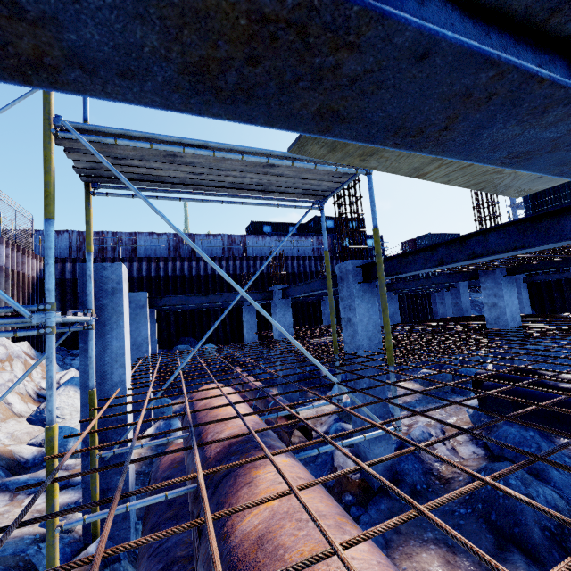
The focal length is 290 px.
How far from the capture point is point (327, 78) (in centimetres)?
60

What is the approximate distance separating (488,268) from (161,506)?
30.3ft

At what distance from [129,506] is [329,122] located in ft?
12.0

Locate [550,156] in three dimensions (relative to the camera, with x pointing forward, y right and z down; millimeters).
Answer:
(1040, 964, -470)

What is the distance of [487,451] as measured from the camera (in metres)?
6.17

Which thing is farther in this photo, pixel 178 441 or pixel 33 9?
pixel 178 441

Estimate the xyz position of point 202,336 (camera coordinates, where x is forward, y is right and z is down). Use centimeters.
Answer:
(1902, -556, 342)

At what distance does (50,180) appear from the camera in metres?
2.84

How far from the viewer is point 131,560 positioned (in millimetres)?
3945

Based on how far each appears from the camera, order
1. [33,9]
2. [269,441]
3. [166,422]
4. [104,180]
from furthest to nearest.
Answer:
1. [166,422]
2. [104,180]
3. [269,441]
4. [33,9]

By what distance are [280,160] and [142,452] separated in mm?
7927

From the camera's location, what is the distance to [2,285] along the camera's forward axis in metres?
12.2

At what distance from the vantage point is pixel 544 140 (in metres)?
0.92

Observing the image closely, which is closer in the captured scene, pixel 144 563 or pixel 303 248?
pixel 144 563

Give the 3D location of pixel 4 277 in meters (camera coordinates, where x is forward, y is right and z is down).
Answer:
(12.55, -12.34, -0.33)

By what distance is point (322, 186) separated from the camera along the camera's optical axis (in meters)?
5.07

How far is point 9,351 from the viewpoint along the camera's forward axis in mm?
10680

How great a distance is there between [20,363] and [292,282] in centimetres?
1558

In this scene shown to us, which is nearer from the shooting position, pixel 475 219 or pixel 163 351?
pixel 475 219

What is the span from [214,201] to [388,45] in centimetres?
476

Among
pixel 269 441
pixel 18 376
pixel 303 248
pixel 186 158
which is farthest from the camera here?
pixel 303 248

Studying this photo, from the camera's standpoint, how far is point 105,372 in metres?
4.38

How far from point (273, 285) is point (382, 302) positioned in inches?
288
